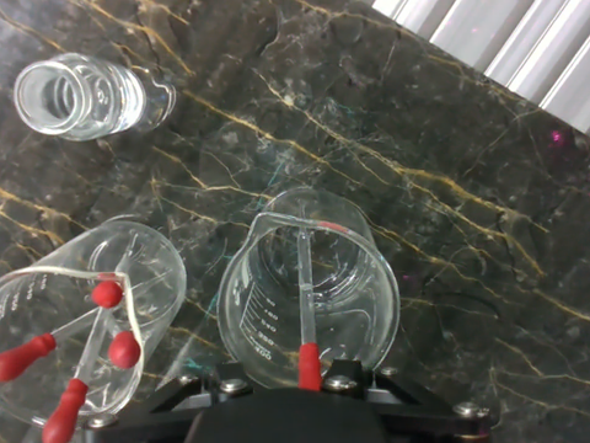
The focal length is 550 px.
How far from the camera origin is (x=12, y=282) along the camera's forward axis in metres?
0.263

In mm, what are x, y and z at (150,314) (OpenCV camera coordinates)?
(-89, 57, 342)

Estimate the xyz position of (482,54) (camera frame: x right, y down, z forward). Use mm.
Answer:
(111, -99, 328)

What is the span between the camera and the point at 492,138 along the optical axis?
1.107ft

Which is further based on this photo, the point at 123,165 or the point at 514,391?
the point at 514,391

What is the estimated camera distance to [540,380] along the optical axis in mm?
372

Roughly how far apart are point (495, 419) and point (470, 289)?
0.095 meters

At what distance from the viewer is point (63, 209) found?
35.8 centimetres

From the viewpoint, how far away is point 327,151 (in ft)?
1.125

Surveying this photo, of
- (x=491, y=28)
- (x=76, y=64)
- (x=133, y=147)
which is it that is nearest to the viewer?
(x=76, y=64)

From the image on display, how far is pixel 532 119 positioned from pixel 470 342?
0.147 m

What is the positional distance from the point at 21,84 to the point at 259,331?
0.562 feet

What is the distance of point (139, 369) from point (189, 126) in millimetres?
150

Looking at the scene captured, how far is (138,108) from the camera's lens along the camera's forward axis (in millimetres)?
334

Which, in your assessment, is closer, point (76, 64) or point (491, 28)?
point (76, 64)

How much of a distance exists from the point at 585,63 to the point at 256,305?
24.0 centimetres

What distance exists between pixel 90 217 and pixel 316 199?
14.6 cm

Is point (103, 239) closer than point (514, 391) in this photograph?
Yes

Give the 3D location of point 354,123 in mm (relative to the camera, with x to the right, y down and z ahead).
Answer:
(36, -60, 338)

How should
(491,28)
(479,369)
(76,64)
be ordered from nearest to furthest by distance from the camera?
(76,64), (491,28), (479,369)

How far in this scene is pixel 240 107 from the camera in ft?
1.113

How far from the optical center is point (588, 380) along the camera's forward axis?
0.370 meters

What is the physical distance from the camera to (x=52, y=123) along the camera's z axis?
0.272 meters
